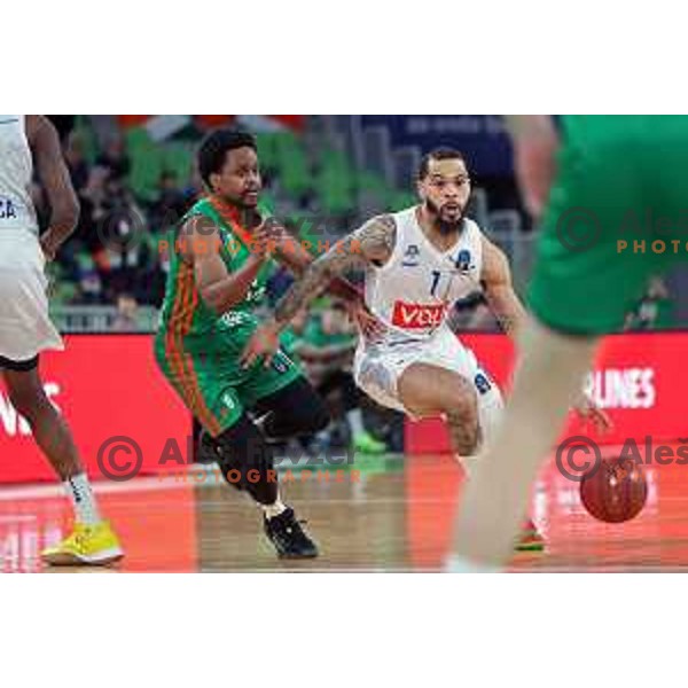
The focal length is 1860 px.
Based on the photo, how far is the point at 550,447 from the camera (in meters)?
3.84

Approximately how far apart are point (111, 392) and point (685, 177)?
10.4 meters

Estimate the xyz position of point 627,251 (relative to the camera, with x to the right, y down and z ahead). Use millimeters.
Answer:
(568, -185, 3717)

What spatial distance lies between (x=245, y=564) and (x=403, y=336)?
1307 mm

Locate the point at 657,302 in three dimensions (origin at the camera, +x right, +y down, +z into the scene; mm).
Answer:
(3024, -404, 17906)

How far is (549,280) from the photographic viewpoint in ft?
12.2

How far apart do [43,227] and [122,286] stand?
3.53 feet

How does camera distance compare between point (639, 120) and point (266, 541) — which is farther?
point (266, 541)

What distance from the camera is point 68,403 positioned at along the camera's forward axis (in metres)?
13.5

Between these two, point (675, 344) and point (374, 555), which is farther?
point (675, 344)

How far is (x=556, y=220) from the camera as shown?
3.77m

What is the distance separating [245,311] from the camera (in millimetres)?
8539

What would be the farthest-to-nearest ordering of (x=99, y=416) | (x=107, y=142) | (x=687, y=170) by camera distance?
1. (x=107, y=142)
2. (x=99, y=416)
3. (x=687, y=170)

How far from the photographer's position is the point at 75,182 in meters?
17.9

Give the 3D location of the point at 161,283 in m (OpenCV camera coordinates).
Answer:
(-1.52, -0.50, 15.48)

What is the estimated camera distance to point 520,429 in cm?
372

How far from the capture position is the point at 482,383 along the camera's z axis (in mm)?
8422

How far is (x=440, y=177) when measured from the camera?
8.44 meters

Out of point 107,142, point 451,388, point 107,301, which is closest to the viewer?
point 451,388

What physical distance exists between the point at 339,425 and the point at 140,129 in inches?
198

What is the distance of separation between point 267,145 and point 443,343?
474 inches

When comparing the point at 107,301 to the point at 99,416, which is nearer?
the point at 99,416

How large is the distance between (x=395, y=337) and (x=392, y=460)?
737 cm
